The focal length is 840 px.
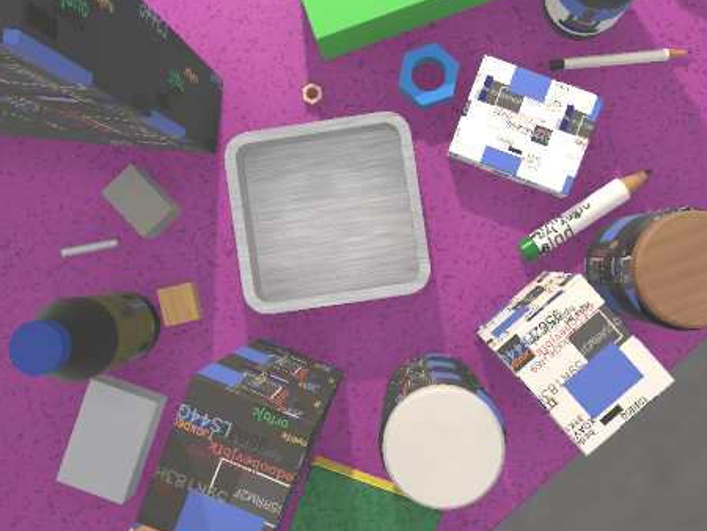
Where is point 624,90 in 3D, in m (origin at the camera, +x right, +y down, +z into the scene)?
(0.192, -0.124, 0.593)

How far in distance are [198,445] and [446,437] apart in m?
0.133

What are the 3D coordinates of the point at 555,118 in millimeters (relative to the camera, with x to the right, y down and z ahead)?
(137, -100, 568)

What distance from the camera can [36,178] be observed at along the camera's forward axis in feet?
2.029

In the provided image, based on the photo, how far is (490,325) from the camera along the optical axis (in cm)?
56.2

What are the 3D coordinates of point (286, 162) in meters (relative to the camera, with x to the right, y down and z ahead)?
(-0.048, -0.074, 0.604)

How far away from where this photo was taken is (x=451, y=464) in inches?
17.98

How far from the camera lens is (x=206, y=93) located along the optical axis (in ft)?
1.853

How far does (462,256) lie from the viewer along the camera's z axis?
23.63 inches

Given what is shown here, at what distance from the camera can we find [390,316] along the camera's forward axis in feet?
1.981

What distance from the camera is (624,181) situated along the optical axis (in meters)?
0.580

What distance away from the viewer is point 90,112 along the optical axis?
0.452 metres

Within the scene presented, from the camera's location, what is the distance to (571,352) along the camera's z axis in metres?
0.471
